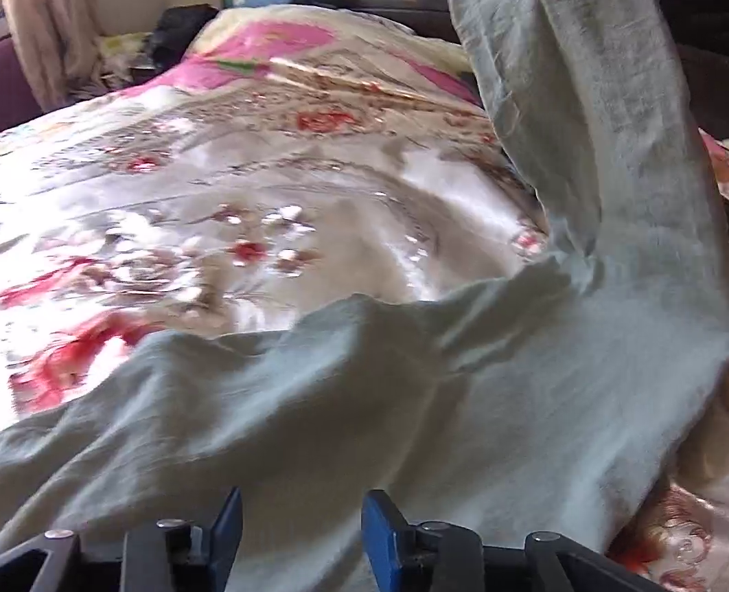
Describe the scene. A crumpled grey-green cloth lies across a shiny cream bedspread with red and pink floral patterns, and part of it rises up at the upper right. Two dark gripper fingers show at the bottom, and a curtain-like fabric and a dark bundle are in the background at the upper left.
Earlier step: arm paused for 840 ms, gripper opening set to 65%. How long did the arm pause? The arm paused for 840 ms.
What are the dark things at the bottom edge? Robot gripper fingers
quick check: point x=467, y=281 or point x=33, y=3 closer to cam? Point x=467, y=281 is closest.
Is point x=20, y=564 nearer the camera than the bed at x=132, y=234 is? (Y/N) Y
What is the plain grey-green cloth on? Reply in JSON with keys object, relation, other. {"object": "grey-green cloth", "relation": "on", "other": "shiny floral bedspread"}
